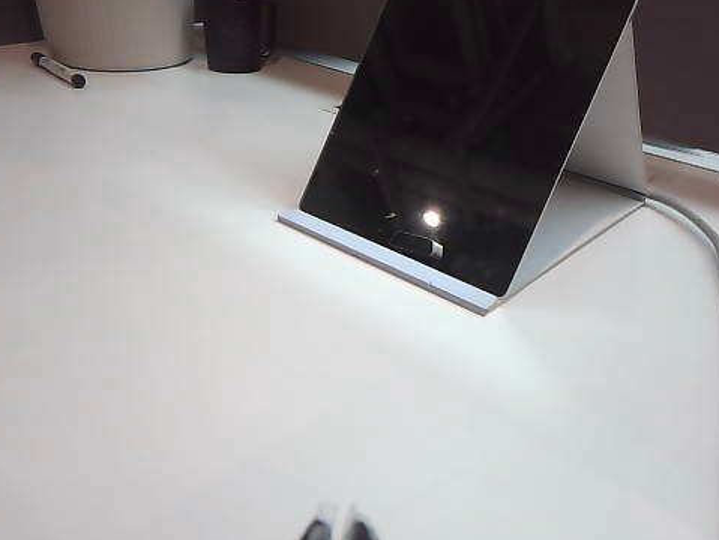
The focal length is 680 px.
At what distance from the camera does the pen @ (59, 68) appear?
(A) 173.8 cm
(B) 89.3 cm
B
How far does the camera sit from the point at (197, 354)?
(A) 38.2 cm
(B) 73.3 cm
A
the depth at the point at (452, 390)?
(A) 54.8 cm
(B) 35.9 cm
B
